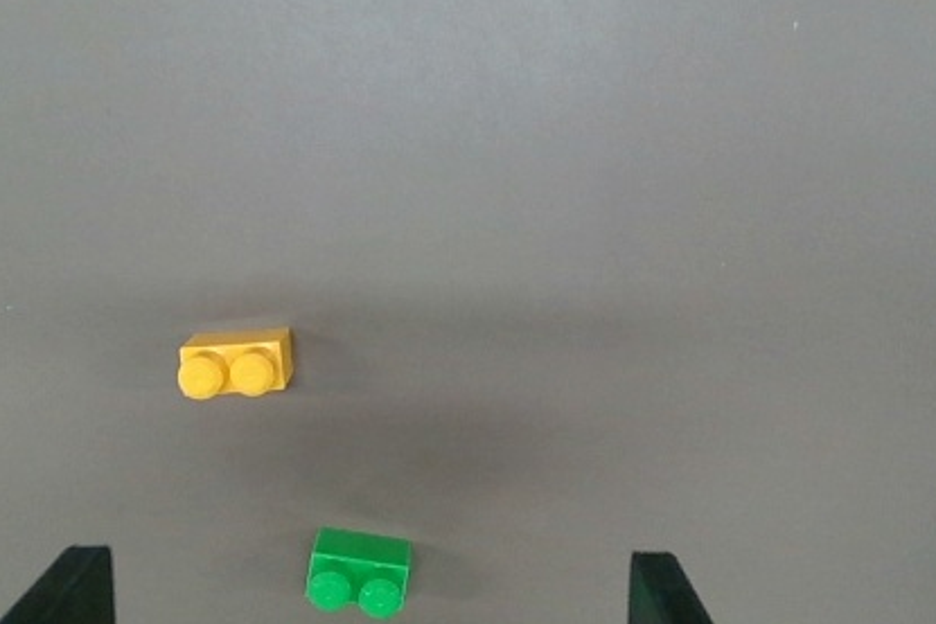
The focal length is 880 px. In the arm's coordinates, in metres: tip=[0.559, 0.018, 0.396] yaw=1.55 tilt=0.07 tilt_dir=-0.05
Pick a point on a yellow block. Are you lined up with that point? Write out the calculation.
Yellow block: pixel (222, 363)
Where the gripper would land: (416, 240)
Gap right in the picture ≈ -0.118 m
Gap up in the picture ≈ -0.066 m
Picture right, in the arm's axes = (cos(yaw), sin(yaw)) = (cos(1.55), sin(1.55)) = (0.021, 1.000)
Picture up, in the arm's axes = (-sin(yaw), cos(yaw)) = (-1.000, 0.021)
Move = gap right · picture right + gap up · picture up = -0.118 · (0.021, 1.000) + (-0.066) · (-1.000, 0.021) = (0.064, -0.119) m
Goal = tip + move = (0.559, 0.018) + (0.064, -0.119) = (0.623, -0.101) m
Length of the move = √(0.064² + (-0.119)²) = 0.135 m
Lined up (within 0.02 m)? 0.135 ≥ 0.02, so no
